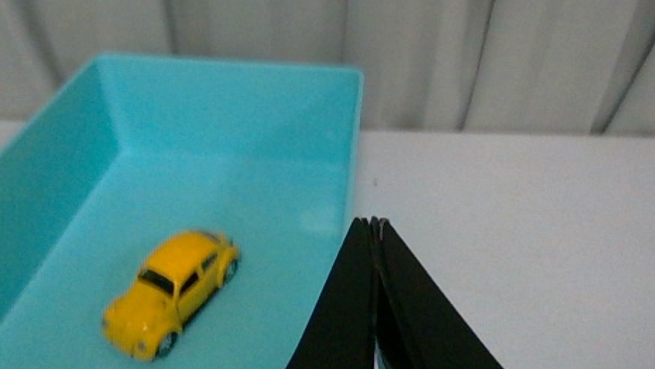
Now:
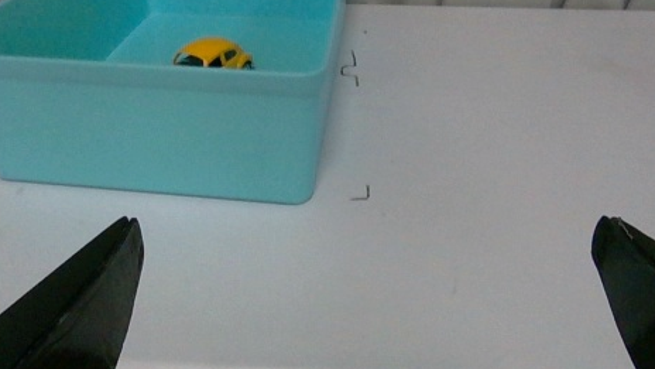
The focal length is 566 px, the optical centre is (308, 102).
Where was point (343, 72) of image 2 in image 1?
hidden
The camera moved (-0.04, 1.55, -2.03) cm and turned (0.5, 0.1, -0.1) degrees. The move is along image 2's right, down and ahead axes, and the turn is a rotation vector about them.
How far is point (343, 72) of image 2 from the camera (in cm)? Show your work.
In image 1: hidden, so can't triangulate
Depth by eye ~ 55.1 cm
